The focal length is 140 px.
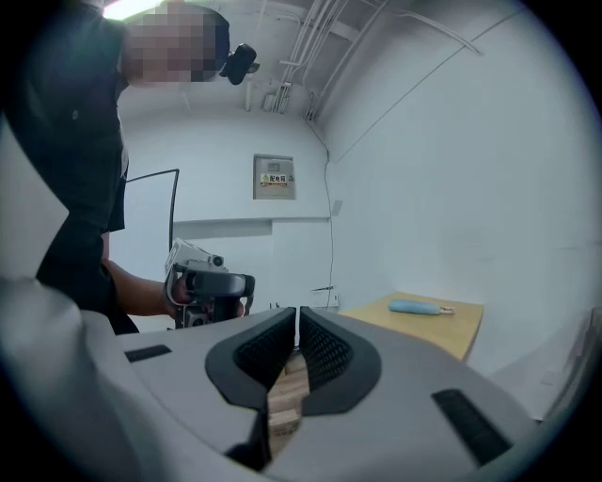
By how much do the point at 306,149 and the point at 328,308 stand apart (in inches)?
75.46

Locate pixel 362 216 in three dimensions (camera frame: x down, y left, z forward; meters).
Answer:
(-0.212, -0.572, 1.247)

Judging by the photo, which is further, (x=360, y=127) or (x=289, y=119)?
(x=289, y=119)

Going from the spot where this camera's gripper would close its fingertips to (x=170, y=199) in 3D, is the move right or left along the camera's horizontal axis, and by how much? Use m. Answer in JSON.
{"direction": "left", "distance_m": 0.838}

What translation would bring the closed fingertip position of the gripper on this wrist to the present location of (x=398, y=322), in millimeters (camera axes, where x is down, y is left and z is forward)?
(318, -445, 406)

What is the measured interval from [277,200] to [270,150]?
2.145ft

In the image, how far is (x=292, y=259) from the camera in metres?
1.48

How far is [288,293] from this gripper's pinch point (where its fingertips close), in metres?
1.43

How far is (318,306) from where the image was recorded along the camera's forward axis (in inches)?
57.04

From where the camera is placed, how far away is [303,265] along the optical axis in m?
1.51

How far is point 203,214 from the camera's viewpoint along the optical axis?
1.22 metres

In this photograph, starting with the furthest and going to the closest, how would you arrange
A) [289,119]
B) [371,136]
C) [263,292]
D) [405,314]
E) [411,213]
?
[289,119] → [263,292] → [371,136] → [411,213] → [405,314]

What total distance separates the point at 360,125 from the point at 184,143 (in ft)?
6.31

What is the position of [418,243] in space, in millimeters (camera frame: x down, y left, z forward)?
(23, -759, 769)

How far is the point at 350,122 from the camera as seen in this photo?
1.22 m

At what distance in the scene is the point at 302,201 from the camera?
5.032 feet

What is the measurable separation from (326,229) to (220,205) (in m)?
1.17

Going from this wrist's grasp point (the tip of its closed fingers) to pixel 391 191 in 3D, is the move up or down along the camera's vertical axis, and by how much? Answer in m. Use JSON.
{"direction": "up", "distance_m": 0.417}

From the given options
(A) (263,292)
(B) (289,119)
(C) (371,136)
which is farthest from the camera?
(B) (289,119)

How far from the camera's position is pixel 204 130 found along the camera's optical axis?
4.128 feet

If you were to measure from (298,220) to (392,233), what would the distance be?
93.3cm

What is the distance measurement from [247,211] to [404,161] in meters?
1.40

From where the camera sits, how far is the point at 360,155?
117.7 cm

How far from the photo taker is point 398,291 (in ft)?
2.97

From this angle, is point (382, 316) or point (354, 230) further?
point (354, 230)

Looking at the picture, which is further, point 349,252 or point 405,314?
point 349,252

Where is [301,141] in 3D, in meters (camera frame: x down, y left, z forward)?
(-1.264, -0.007, 1.617)
